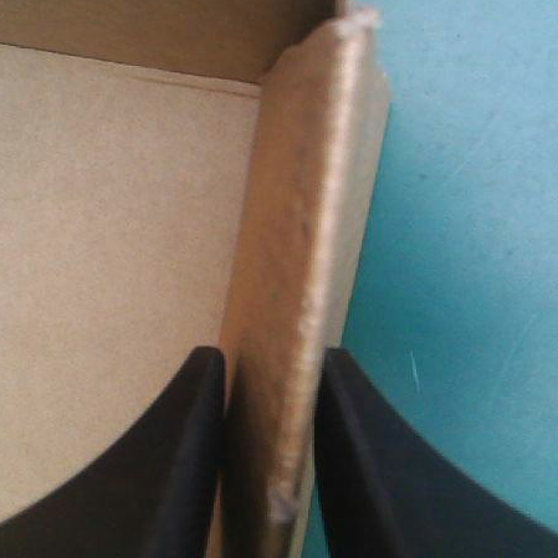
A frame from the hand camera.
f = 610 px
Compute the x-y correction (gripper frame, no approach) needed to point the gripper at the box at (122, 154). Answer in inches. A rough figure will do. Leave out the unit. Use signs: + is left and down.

[2, -1]

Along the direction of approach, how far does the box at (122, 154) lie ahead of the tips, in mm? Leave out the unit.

84

